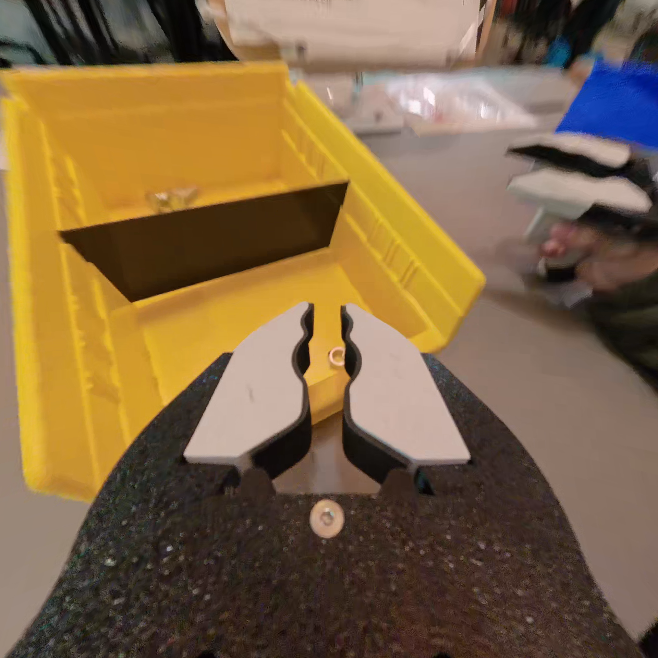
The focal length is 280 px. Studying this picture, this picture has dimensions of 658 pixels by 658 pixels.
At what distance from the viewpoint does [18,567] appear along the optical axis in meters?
0.148

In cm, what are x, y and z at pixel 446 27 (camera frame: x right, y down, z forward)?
(13.5, -34.8, 31.9)

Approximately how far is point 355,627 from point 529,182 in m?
0.274

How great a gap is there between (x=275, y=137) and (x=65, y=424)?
315mm

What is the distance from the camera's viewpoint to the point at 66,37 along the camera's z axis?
131.1cm

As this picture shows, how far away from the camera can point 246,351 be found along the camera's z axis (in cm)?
9.4

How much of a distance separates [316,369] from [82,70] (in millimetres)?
285

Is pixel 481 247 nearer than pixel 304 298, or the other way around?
pixel 304 298

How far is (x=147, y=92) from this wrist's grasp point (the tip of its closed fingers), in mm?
252

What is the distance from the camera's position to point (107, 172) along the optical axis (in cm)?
25.4

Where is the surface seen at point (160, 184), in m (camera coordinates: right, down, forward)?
(-0.173, -0.148, 0.283)

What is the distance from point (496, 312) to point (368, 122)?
0.354 metres

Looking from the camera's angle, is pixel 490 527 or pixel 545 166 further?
pixel 545 166

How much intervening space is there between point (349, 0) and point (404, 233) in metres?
0.274

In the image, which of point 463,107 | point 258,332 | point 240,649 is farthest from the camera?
point 463,107

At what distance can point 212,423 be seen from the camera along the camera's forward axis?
70mm

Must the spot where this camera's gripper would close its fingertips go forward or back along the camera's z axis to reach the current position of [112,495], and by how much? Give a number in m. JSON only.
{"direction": "back", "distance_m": 0.087}

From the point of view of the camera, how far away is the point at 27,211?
0.465 feet

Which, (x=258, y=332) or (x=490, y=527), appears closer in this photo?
(x=490, y=527)

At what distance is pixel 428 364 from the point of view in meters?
0.089

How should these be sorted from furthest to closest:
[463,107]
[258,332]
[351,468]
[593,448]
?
[463,107] → [593,448] → [351,468] → [258,332]

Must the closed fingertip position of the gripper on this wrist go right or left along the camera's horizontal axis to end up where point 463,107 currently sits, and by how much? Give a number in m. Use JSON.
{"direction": "right", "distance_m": 0.250}

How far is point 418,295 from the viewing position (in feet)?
0.663

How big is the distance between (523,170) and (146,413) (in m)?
0.572

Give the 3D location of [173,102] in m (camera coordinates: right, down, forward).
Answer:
(-0.135, -0.197, 0.240)

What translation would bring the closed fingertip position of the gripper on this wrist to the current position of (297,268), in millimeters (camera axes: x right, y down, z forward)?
(-31, -48, 128)

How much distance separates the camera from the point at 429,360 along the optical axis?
0.091 meters
